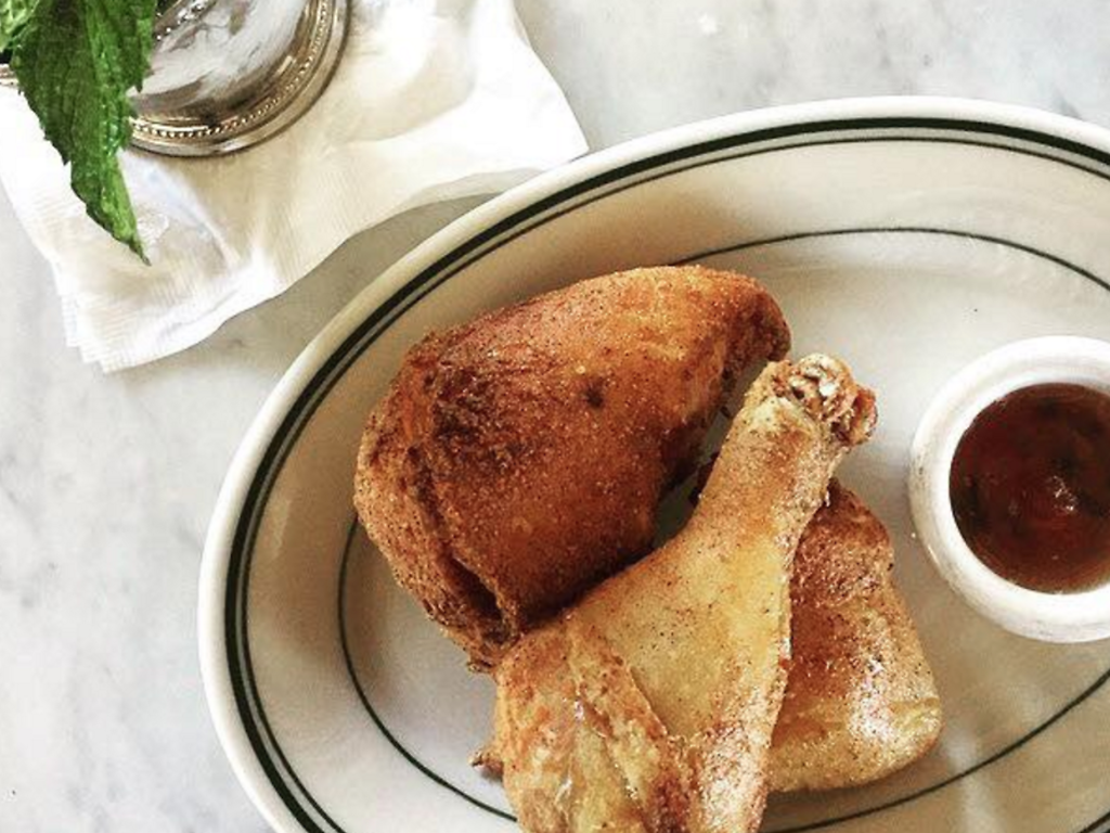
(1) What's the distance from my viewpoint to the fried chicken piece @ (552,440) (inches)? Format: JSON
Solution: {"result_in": 23.3}
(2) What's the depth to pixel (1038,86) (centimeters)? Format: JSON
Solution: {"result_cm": 64.8}
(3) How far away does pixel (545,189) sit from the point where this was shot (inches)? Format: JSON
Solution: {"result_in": 24.3}
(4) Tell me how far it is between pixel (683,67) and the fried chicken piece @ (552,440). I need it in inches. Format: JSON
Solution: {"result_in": 4.9}
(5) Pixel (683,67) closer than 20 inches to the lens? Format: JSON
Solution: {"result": false}
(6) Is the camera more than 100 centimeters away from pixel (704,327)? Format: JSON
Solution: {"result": false}
